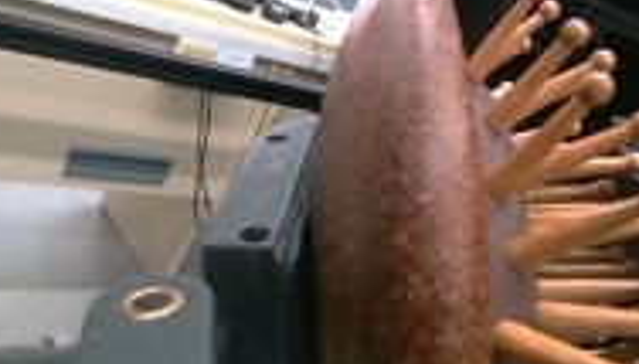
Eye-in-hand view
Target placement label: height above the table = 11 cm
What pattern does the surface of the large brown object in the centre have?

Fine, mottled speckles

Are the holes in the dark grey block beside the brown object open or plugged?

The holes in the dark grey block appear to be open.

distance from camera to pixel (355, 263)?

8 cm

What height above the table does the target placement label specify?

The label specifies a height of 11 cm above the table.

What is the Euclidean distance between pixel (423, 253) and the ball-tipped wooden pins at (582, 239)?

3 cm

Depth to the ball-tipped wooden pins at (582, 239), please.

9 cm

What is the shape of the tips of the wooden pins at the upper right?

Round, like balls

